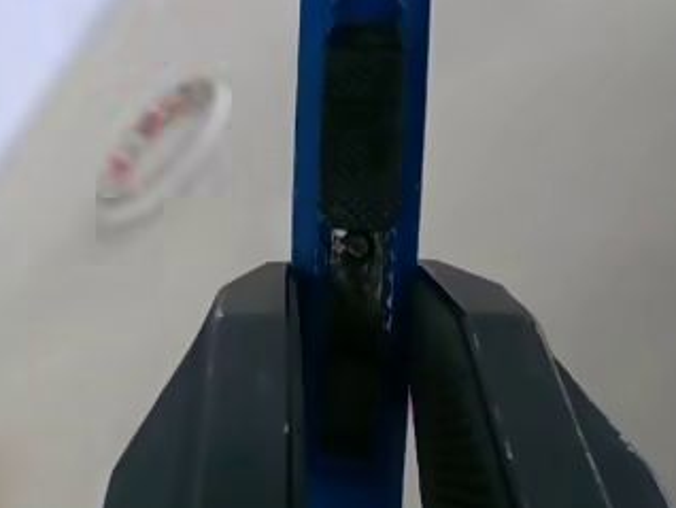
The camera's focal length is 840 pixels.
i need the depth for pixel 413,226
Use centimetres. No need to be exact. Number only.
9
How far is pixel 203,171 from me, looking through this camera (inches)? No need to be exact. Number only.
15
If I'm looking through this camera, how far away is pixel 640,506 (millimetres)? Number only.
63
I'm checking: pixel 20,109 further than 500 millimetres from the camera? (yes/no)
yes
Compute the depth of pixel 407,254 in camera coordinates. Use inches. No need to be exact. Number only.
3
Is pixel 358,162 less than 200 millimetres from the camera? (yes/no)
yes
